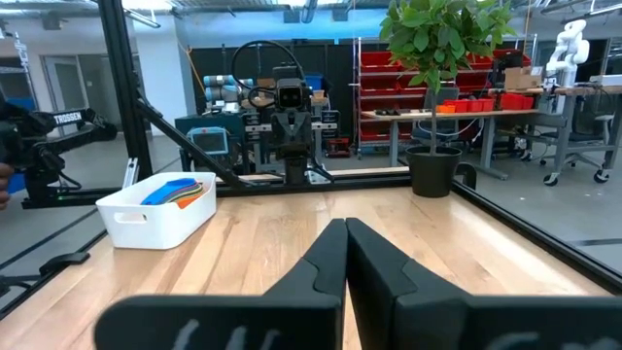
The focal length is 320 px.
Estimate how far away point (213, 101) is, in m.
2.728
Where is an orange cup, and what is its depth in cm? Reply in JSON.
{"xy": [183, 203], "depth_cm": 54.7}
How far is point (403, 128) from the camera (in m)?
3.882
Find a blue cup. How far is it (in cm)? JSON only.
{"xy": [173, 185], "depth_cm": 58.8}
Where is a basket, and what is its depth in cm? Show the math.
Position in the image: (147, 224)
Edge pixels: (96, 207), (214, 212)
Size in pixels = √((214 − 96)² + (212 − 207)²) = 118 px
Physical size ≈ 19.9 cm
Depth = focal length × physical size / size in pixels = 320 × 19.9 / 118 = 54.0 cm
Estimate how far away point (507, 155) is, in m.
4.083
